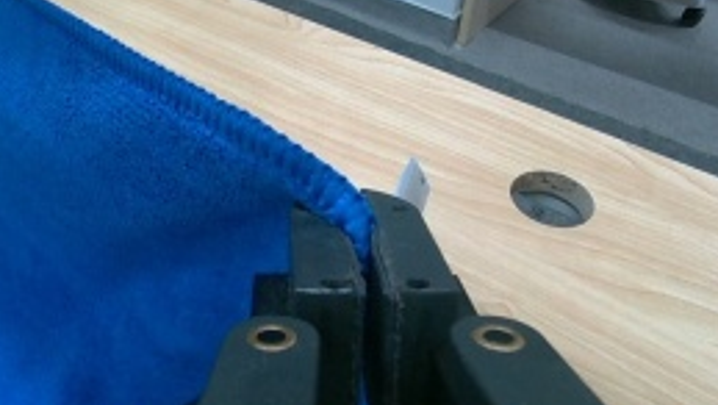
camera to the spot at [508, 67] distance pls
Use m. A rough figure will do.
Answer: 1.58 m.
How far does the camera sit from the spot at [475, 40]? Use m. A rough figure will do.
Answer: 1.67 m.
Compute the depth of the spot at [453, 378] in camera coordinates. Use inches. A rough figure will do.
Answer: 3 in.
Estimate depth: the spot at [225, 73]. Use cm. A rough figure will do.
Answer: 46 cm.
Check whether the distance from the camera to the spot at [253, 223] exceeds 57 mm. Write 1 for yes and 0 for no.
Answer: 1
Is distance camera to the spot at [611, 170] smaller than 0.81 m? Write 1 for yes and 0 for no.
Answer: 1
